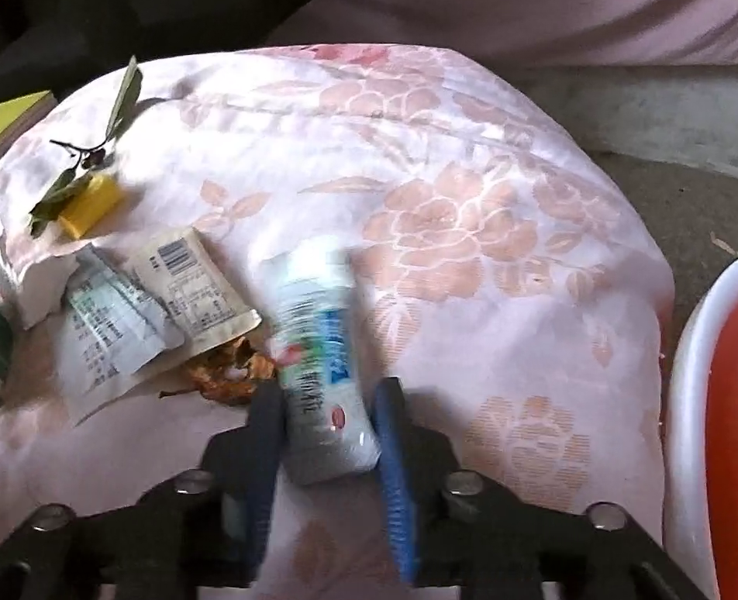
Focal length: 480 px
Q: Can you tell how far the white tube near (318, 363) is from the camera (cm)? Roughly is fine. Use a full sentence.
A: In camera coordinates, the white tube near (318, 363) has a depth of 13cm.
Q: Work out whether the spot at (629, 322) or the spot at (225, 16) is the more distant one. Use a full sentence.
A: Between the spot at (629, 322) and the spot at (225, 16), the object deeper in the scene is the spot at (225, 16).
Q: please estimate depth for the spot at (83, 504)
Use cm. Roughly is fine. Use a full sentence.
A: The camera is separated from the spot at (83, 504) by 10cm.
